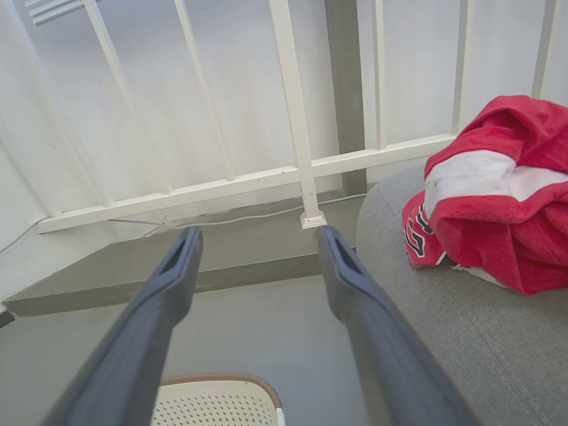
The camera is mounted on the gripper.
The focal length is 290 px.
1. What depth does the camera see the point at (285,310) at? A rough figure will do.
71 cm
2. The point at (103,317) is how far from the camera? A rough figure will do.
79 cm
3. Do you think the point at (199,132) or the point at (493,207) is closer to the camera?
the point at (493,207)
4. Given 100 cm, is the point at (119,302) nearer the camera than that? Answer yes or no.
yes
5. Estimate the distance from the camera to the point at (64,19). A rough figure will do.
75 cm
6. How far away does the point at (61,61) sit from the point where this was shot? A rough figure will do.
81 cm
